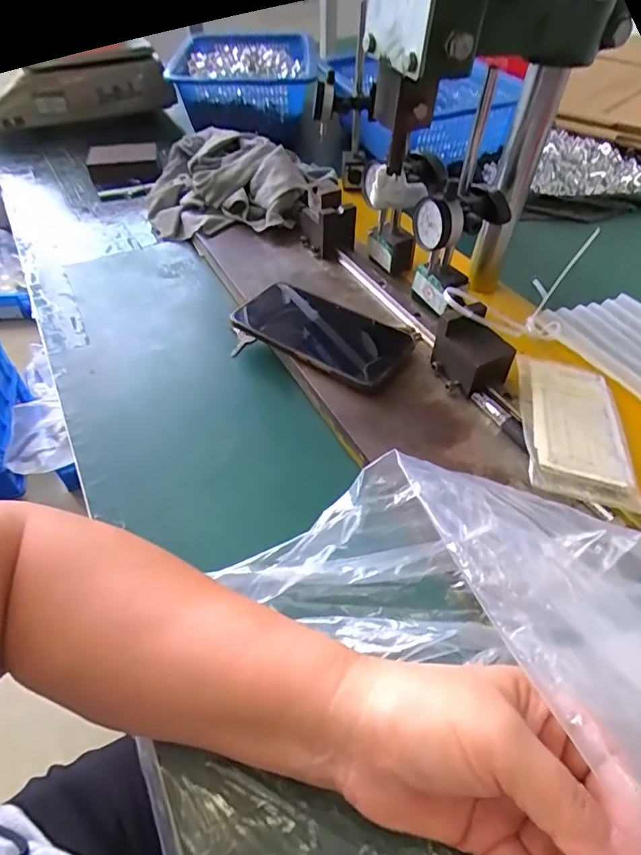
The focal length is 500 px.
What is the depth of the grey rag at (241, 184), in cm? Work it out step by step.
Endpoints: (145, 200), (337, 178)
Physical size ≈ 24.2 cm
Apparent size = √((337 - 145)² + (200 - 178)²) = 193 px
Distance = focal length · physical size / apparent size = 500 · 24.2 / 193 = 62.7 cm
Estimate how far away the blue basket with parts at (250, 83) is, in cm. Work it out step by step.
Endpoints: (164, 75), (317, 75)
Physical size ≈ 24.5 cm
Apparent size = 317 - 164 = 153 px
Distance = focal length · physical size / apparent size = 500 · 24.5 / 153 = 80.1 cm
